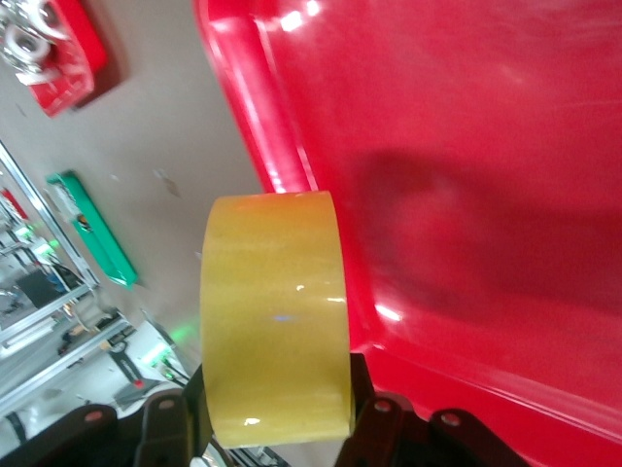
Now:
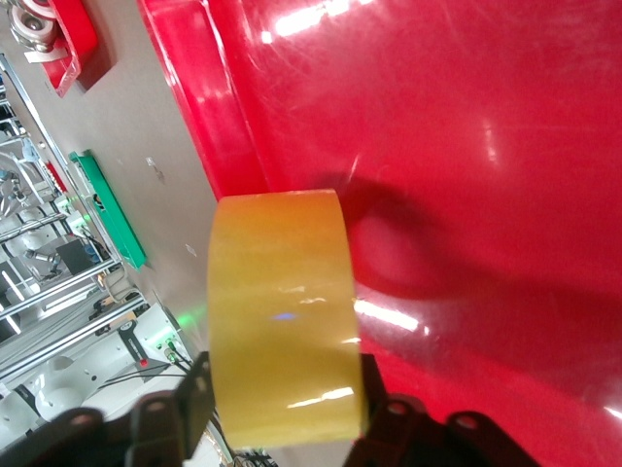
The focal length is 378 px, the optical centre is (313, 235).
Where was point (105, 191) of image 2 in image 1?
[90, 210]
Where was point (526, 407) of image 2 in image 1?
[575, 338]
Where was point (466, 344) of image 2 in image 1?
[519, 293]
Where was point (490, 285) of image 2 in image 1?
[544, 236]
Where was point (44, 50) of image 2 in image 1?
[38, 71]
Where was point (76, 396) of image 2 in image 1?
hidden
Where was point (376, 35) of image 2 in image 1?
[445, 39]
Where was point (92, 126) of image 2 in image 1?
[81, 145]
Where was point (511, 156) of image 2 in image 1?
[568, 127]
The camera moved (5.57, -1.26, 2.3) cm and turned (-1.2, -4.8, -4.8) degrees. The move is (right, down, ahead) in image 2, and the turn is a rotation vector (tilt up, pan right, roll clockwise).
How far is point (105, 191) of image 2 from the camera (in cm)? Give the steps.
In image 1: (90, 210)
Lens distortion: small
Corrected for the turn = (90, 210) rotated by (1.2, 4.8, 4.8) degrees = (133, 187)
Shift in x = 133 - 105 = 28 px
Pixels from centre = 133 - 313 = -180 px
Depth = (focal length * move right - pixels from centre * move ahead) / shift = (378 * 5.57 - (-180) * 2.3) / 28 = (2105.46 - (-414)) / 28 = 2519.46 / 28 = 90.0 cm
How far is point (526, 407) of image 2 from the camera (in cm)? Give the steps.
In image 1: (575, 338)
Lens distortion: small
Corrected for the turn = (575, 338) rotated by (1.2, 4.8, 4.8) degrees = (613, 360)
Shift in x = 613 - 526 = 87 px
Pixels from centre = 613 - 313 = 300 px
Depth = (focal length * move right - pixels from centre * move ahead) / shift = (378 * 5.57 - 300 * 2.3) / 87 = (2105.46 - 690) / 87 = 1415.46 / 87 = 16.3 cm
